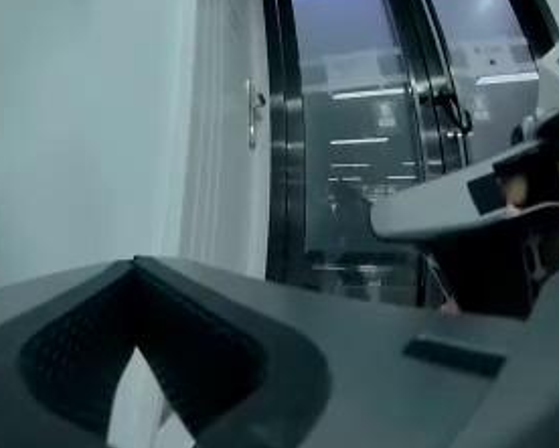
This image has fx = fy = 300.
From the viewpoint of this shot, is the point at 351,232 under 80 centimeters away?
No.
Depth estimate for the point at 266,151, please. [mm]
It's roughly 1692 millimeters from the lens.
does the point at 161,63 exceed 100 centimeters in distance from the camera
No.
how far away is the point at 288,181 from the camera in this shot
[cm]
Approximately 191.6 centimeters.
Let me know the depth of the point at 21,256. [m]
Maybe 0.247 meters.
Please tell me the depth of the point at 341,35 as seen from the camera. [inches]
Looks like 74.6 inches.
